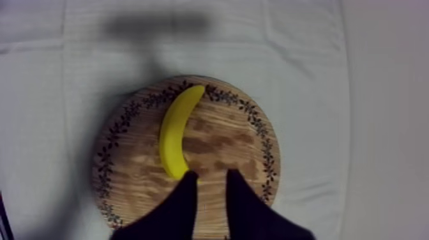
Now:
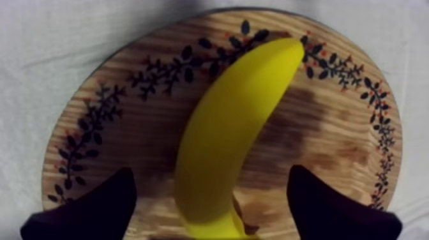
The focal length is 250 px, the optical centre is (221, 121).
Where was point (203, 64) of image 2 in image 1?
[169, 96]
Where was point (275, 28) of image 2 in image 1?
[196, 82]
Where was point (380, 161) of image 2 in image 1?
[262, 142]
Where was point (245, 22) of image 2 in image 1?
[184, 80]
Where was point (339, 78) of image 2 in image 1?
[226, 100]
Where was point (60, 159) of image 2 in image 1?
[109, 133]
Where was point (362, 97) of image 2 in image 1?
[240, 108]
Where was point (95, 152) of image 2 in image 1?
[125, 130]
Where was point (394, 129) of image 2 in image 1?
[265, 124]
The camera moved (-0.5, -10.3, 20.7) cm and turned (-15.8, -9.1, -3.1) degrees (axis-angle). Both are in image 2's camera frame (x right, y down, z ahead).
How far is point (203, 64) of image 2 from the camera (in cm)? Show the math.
Same point in image 1: (169, 96)
Lens distortion: small
Without the rotation = (169, 96) rotated by (15.8, 9.1, 3.1) degrees = (211, 22)
Disparity in y = 22 - 64 = -42 px
Pixels from centre = 22 - 121 = -99 px
Depth = (focal length × move down - pixels from centre × move ahead) / disparity = (250 × (-10.3) - (-99) × 20.7) / (-42) = (-2575 - (-2049.3)) / (-42) = -525.7 / (-42) = 12.5 cm
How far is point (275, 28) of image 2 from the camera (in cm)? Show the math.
Same point in image 1: (196, 82)
Lens distortion: too large to triangulate
Estimated depth ≈ 12.5 cm
